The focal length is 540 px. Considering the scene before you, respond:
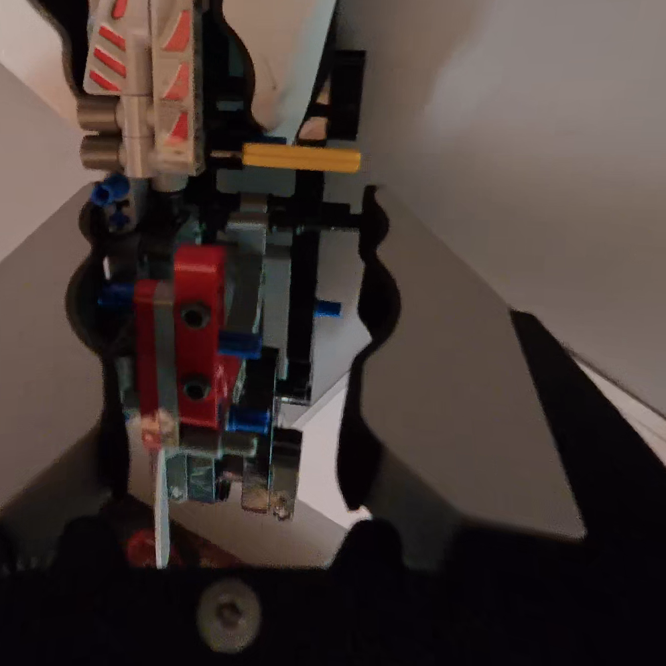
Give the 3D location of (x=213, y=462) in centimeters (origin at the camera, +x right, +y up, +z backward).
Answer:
(-3.6, -3.5, -15.7)

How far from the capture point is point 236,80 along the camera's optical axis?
0.11m

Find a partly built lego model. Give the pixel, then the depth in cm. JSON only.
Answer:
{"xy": [203, 333], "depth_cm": 10.1}

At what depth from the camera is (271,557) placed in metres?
0.29

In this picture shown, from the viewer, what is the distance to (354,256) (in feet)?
0.62

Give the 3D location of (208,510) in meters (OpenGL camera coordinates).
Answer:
(-0.064, -0.084, -0.272)

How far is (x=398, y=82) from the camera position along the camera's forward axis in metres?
0.15

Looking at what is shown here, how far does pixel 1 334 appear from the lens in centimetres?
7.9

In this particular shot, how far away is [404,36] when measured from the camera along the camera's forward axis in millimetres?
148

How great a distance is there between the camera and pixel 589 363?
210 mm

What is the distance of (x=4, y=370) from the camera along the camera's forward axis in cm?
7.4
